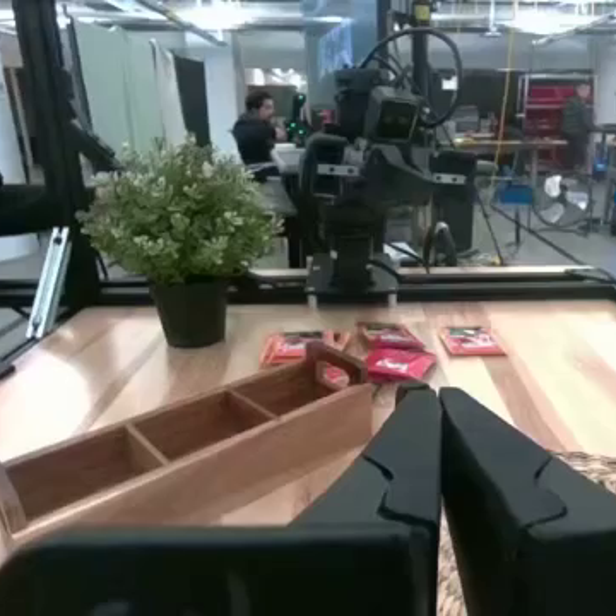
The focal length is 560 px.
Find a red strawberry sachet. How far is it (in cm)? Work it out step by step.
Pixel: (471, 341)
Opposite edges: (442, 340), (495, 340)
Size in the image = 495 - 442 = 53 px
Physical size ≈ 6.0 cm
Depth = focal length * physical size / size in the image = 560 * 6.0 / 53 = 63.4 cm
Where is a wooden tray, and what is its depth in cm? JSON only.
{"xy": [154, 456], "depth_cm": 35.3}
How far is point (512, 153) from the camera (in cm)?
415.8
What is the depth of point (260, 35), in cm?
372.4
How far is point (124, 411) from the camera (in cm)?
48.3
